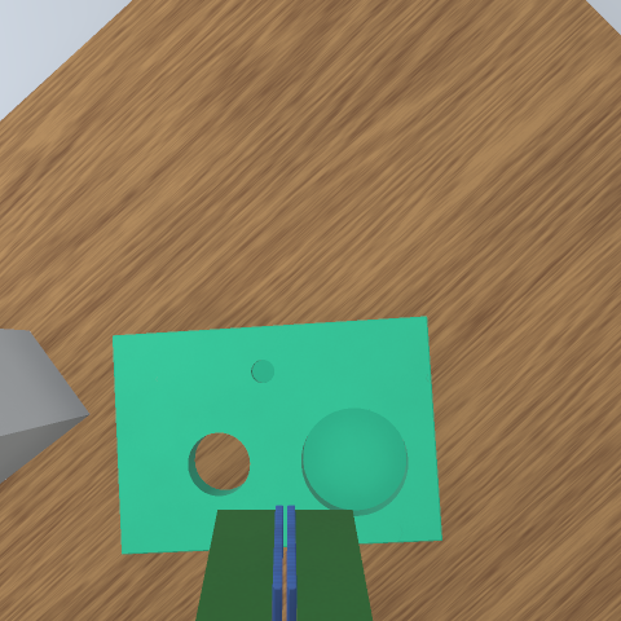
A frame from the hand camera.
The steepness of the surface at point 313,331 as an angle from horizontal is 0°.
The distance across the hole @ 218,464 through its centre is 2.7 cm.
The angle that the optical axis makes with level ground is 85°.
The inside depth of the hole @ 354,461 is 1.1 cm.
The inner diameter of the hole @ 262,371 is 1.0 cm.
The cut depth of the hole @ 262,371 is 0.4 cm.
